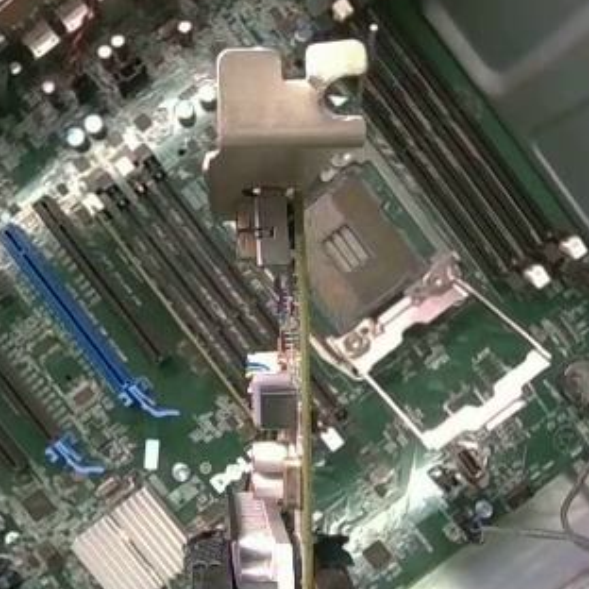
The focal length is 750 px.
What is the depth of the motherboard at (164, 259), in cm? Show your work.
True size ≈ 29.4 cm
Edges: (7, 81), (435, 567)
Size in pixels = √((435 − 7)² + (567 − 81)²) = 648 px
Distance from the camera = focal length × true size / size in pixels = 750 × 29.4 / 648 = 34.0 cm
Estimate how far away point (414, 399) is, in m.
0.340
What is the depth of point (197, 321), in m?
0.336
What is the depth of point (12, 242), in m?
0.329
